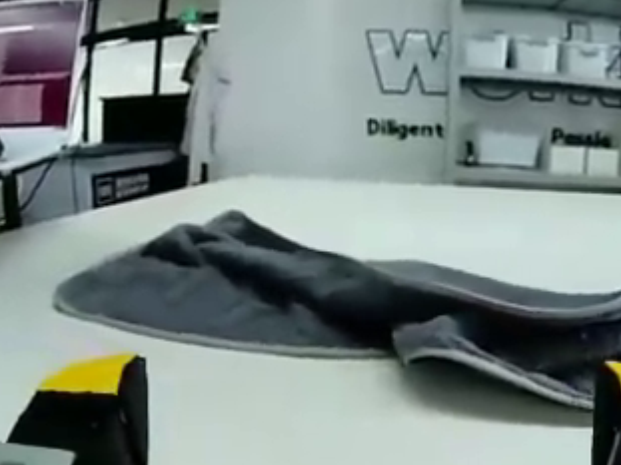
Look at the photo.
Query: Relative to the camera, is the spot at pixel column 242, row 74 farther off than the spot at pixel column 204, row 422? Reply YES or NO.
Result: YES.
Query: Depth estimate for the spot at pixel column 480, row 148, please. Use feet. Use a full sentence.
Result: The camera is separated from the spot at pixel column 480, row 148 by 7.9 feet.
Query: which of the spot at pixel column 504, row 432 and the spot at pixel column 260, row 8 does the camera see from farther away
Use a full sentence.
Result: Seen from the camera, of the spot at pixel column 504, row 432 and the spot at pixel column 260, row 8 the further one is the spot at pixel column 260, row 8.
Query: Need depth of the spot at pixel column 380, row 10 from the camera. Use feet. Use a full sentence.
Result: Seen from the camera, the spot at pixel column 380, row 10 lies at a depth of 8.8 feet.
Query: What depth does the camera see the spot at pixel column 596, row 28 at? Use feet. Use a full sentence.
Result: The spot at pixel column 596, row 28 appears at a camera distance of 7.3 feet.
